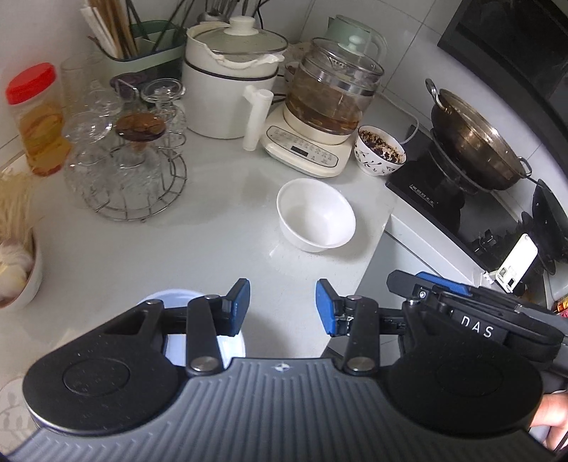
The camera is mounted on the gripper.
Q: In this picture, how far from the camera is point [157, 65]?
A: 36.3 cm
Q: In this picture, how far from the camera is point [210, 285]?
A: 30.8 cm
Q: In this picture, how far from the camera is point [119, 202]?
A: 31.2 cm
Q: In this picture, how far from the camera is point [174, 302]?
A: 24.0 cm
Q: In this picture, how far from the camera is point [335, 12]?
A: 75.8 cm
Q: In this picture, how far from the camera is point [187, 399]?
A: 4.6 cm
